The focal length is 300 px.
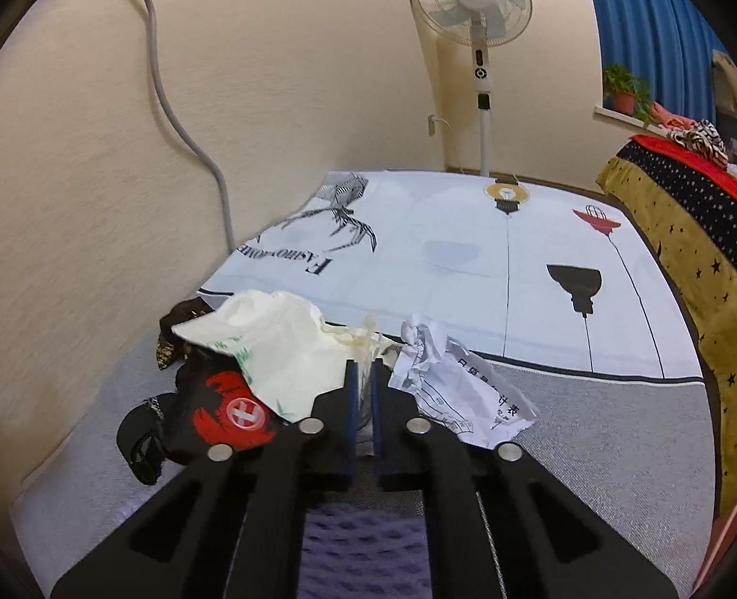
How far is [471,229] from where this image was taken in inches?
11.54

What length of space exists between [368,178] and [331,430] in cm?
41.6

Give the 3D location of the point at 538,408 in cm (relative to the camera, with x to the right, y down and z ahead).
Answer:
(9.5, 6.1, 13.7)

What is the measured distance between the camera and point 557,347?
166 millimetres

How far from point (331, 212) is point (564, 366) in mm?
312

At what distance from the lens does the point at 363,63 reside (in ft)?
1.551

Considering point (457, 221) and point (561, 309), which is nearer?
point (561, 309)

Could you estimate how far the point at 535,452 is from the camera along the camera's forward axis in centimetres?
11.8

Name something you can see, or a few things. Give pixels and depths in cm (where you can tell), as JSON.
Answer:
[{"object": "printed white sheet", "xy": [436, 242], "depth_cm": 28.2}, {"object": "crumpled printed paper", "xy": [454, 391], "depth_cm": 13.6}, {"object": "purple foam net", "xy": [363, 548]}, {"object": "red logo", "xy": [219, 409], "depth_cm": 11.7}, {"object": "white plastic bag", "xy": [277, 347], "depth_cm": 14.7}, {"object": "star-patterned cover", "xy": [674, 251]}]

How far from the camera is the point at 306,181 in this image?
413 millimetres

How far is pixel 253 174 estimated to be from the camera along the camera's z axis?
0.315 metres

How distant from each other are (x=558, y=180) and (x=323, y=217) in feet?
4.290

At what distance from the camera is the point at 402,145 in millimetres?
751

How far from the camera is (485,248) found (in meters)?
0.264

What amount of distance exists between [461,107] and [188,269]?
131.7 cm

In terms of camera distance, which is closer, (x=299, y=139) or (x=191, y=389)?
(x=191, y=389)

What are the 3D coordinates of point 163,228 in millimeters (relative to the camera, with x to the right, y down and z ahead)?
(-194, -67, 223)

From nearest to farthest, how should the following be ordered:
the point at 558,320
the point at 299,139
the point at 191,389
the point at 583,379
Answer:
the point at 191,389 → the point at 583,379 → the point at 558,320 → the point at 299,139
